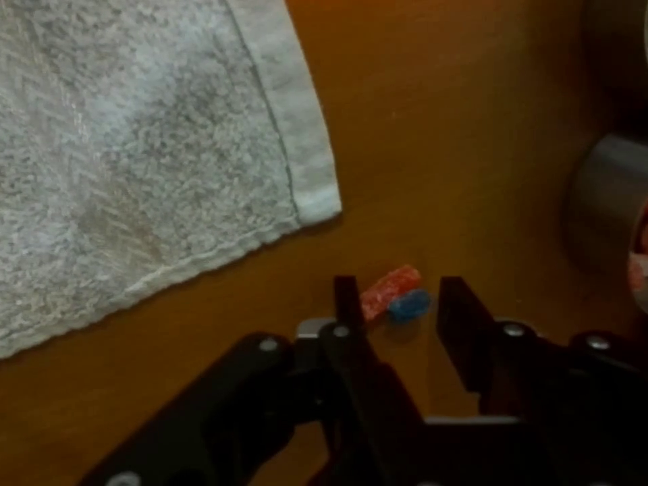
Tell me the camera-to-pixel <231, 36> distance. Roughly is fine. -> 135 mm
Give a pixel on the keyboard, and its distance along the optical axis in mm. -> I don't see the keyboard anywhere in the frame.
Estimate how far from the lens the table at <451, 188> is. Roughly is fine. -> 170 mm
